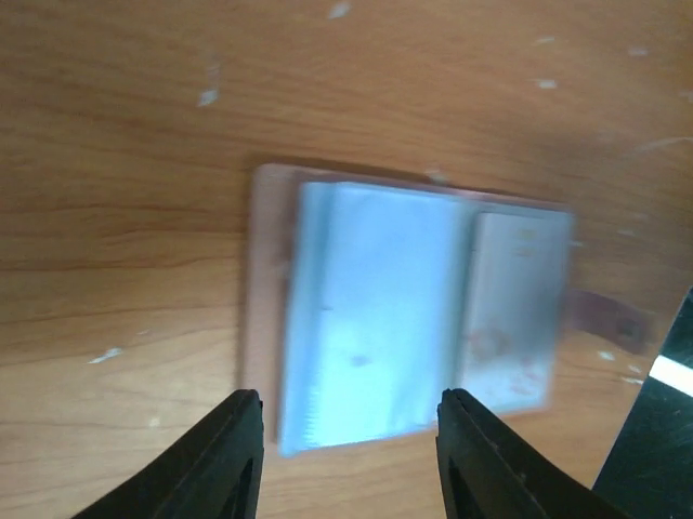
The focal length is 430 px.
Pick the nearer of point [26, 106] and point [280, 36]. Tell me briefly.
Point [26, 106], it seems.
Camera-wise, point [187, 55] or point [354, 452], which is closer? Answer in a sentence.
The closer one is point [187, 55].
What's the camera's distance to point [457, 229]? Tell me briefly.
16.7 cm, roughly.
